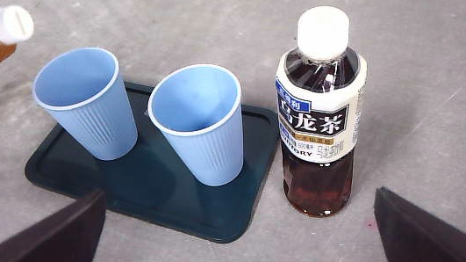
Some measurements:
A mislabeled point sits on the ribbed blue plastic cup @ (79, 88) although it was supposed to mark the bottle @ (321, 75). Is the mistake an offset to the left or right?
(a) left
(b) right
a
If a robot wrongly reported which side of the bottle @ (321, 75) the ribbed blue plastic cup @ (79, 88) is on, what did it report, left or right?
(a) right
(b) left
a
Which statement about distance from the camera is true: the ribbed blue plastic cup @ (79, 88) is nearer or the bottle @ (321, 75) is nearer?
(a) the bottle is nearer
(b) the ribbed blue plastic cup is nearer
a
